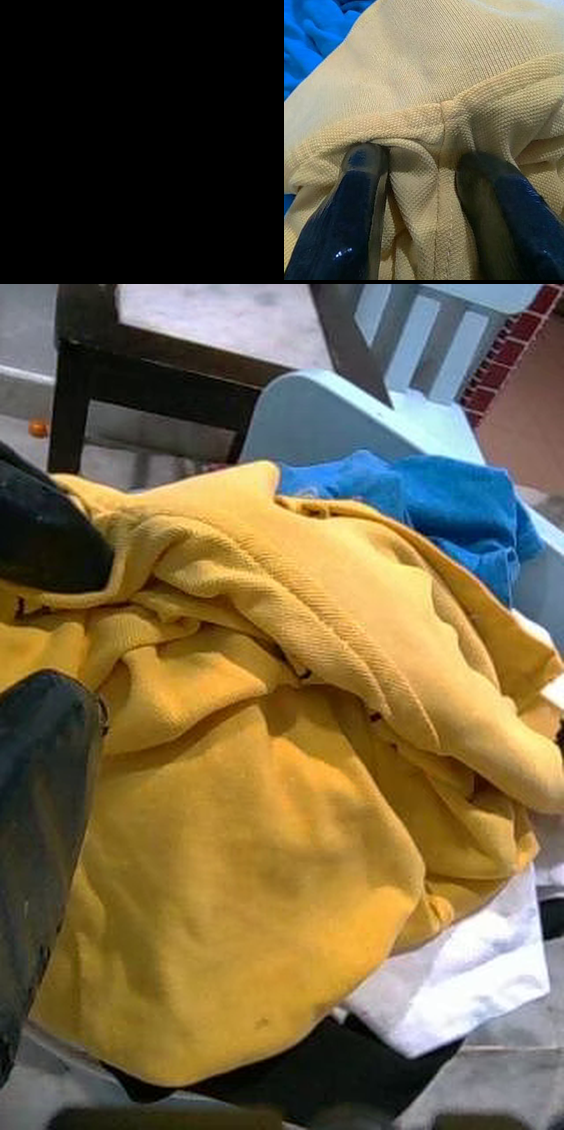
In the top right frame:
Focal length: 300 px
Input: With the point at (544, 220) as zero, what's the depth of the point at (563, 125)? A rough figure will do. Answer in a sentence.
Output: The gap is 3 cm.
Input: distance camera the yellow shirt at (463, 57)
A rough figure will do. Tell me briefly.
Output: Looks like 10 cm.
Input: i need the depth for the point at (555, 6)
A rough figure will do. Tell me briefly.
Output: 13 cm, roughly.
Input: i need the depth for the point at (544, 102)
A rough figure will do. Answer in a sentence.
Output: I'd say 9 cm.
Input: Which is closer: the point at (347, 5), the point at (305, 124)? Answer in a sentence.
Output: The point at (305, 124) is nearer.
